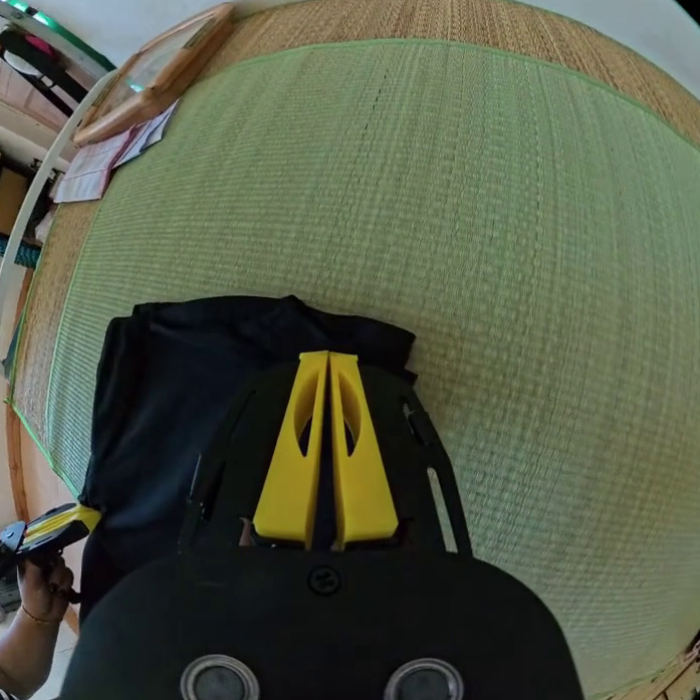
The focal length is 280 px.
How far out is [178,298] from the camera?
303 millimetres

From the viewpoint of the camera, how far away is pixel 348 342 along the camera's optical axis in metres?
0.224

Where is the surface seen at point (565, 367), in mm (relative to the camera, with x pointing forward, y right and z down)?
(203, 186, 12)

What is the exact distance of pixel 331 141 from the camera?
27.9 centimetres

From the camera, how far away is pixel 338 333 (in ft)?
0.746

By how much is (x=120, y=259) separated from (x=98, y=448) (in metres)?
0.297

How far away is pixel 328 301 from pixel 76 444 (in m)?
0.504

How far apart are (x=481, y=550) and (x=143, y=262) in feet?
1.760

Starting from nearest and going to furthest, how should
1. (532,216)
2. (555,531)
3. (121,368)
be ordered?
(555,531)
(532,216)
(121,368)

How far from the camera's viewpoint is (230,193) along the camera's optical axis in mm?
306

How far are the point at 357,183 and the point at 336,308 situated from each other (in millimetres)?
137

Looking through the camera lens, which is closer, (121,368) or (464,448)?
(464,448)

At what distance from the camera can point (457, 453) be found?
215 mm

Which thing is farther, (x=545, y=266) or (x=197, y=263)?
(x=197, y=263)

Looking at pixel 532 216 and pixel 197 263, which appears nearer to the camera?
pixel 532 216

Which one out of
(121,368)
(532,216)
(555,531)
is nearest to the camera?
(555,531)

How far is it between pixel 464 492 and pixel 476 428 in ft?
0.181

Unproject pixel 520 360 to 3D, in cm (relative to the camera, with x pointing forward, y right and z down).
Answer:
(21.3, 14.3, 0.7)

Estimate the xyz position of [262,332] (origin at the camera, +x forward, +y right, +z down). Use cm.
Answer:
(24.9, -8.0, -1.6)

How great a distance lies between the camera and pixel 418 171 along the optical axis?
0.252m

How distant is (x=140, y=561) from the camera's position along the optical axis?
238 millimetres

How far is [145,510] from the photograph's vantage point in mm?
250

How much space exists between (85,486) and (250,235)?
0.419m
